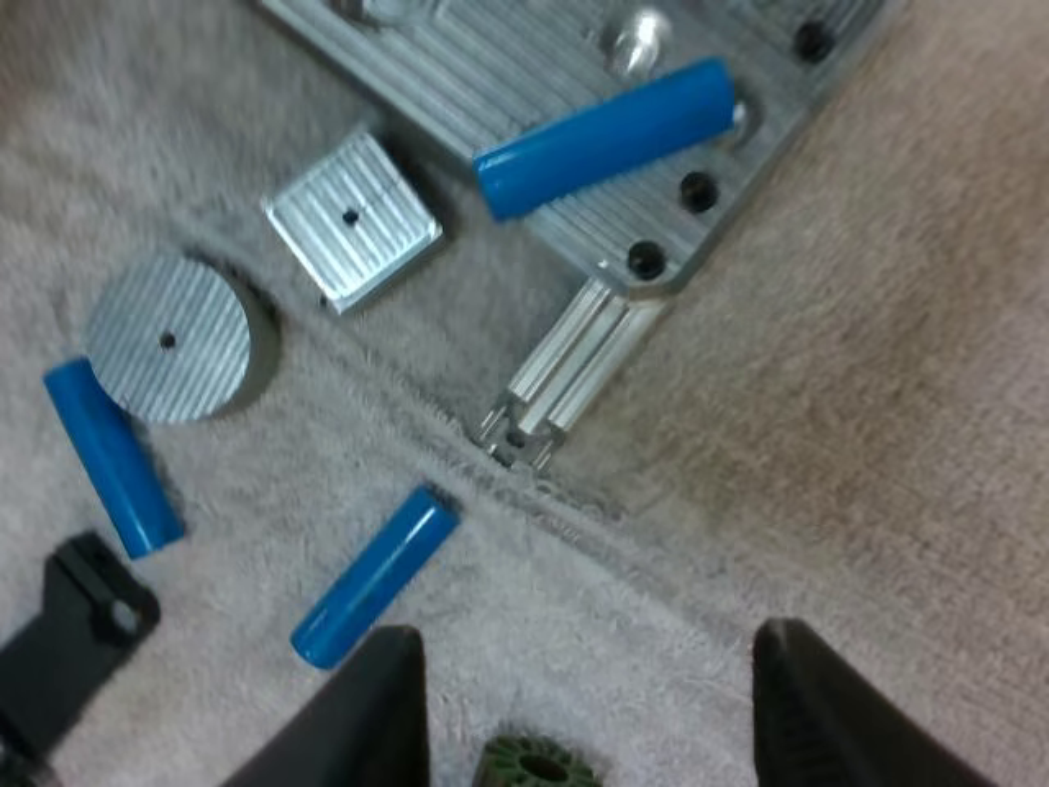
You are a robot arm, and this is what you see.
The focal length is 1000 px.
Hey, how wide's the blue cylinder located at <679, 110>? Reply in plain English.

The blue cylinder located at <679, 110> is approximately 1.7 cm in width.

